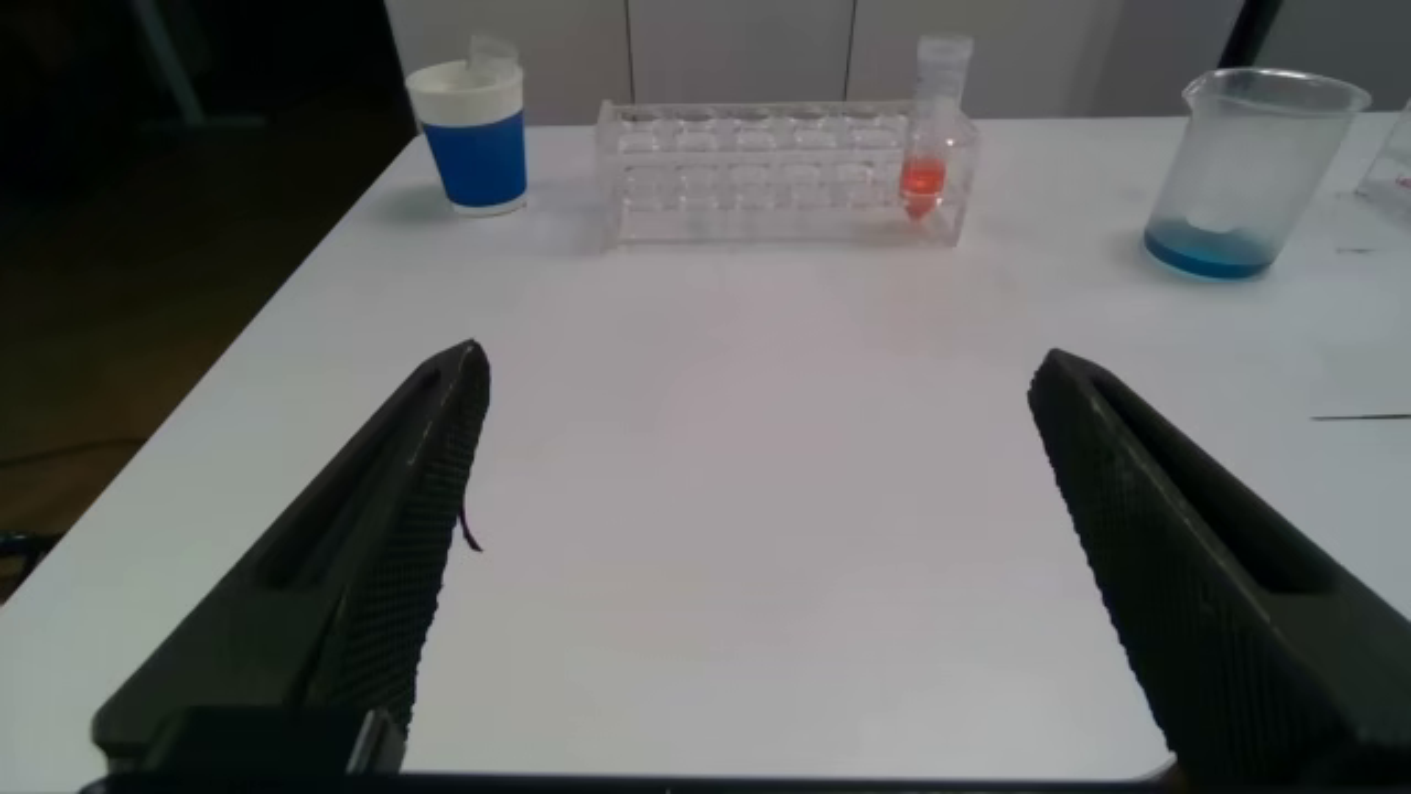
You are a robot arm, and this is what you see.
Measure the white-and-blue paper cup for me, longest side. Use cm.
10.9

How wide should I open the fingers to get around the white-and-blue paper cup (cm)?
6.5

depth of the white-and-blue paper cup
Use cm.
45.7

